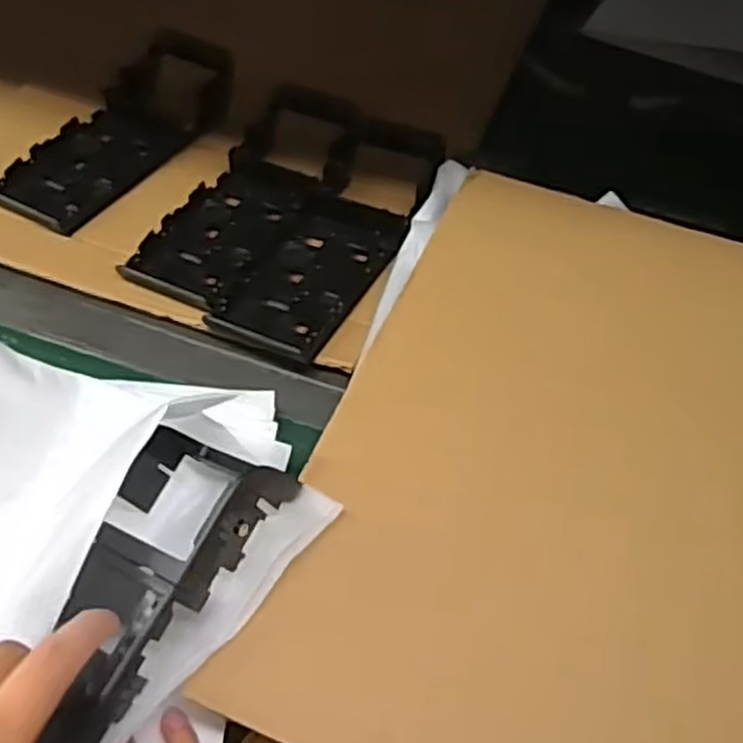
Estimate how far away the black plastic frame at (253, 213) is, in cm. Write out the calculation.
Opposite edges: (342, 101), (169, 297)
Actual span ≈ 19.1 cm
Apparent span = √((342 − 169)² + (297 − 101)²) = 261 px
Focal length ≈ 780 px
Depth = focal length × actual span ÷ apparent span = 780 × 19.1 ÷ 261 = 57.1 cm
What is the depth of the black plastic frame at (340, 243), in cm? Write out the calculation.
Opposite edges: (422, 131), (252, 348)
Actual span ≈ 19.3 cm
Apparent span = √((422 − 252)² + (348 − 131)²) = 276 px
Depth = focal length × actual span ÷ apparent span = 780 × 19.3 ÷ 276 = 54.5 cm
